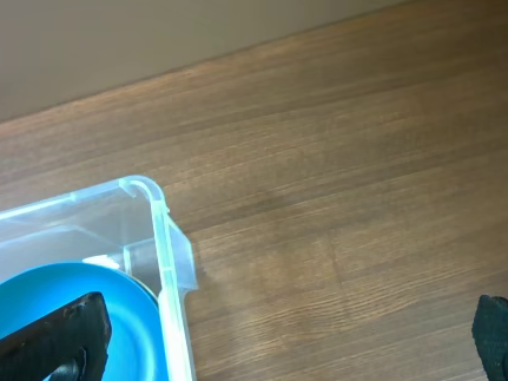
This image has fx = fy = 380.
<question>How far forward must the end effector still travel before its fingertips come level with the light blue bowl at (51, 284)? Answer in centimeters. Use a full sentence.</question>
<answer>In the pointing direction, the distance still to close between the jaws and the light blue bowl at (51, 284) is 21.6 cm.</answer>
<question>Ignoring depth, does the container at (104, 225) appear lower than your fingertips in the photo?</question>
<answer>Nope.</answer>
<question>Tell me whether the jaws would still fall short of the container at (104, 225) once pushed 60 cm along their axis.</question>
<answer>Nope</answer>
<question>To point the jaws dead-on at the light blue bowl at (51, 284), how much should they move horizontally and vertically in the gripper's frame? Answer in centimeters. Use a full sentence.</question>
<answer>The in-plane displacement from the gripper axis to the light blue bowl at (51, 284) amounts to 24.4 cm left and 18.1 cm down.</answer>
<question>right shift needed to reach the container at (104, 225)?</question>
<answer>Nope</answer>
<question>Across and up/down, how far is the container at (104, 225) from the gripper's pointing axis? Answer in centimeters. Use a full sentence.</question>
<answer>The alignment correction needed for the container at (104, 225) in the gripper's own frame is 19.3 cm left and 13.1 cm down.</answer>
